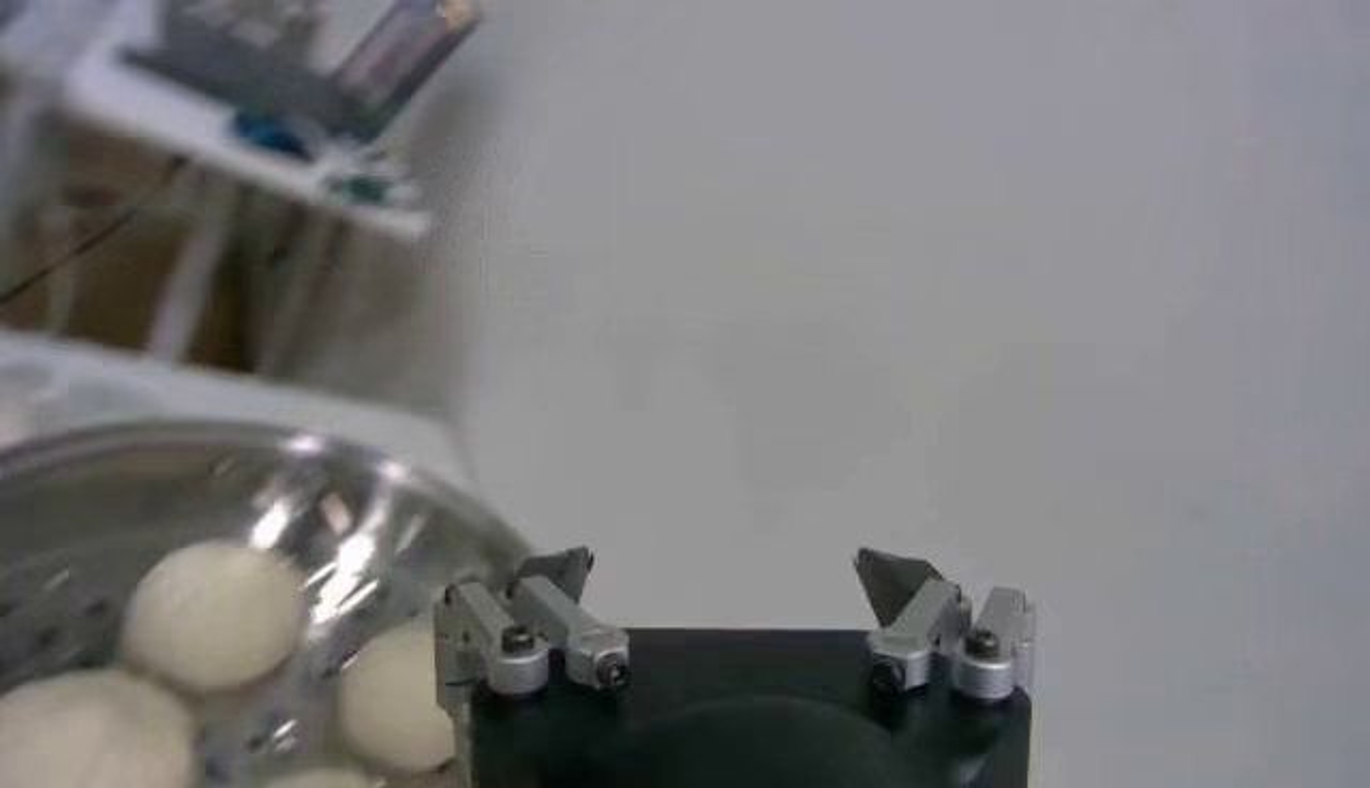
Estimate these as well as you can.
The true width of the baozi is 80 mm.
The camera is separated from the baozi by 331 mm.
